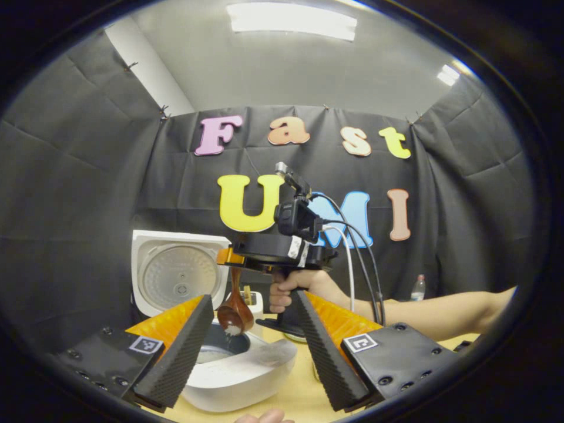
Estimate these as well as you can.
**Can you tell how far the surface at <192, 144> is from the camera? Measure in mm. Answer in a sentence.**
The camera is 1020mm from the surface at <192, 144>.

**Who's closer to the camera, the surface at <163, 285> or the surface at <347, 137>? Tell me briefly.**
The surface at <163, 285>, it seems.

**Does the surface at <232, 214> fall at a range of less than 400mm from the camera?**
No

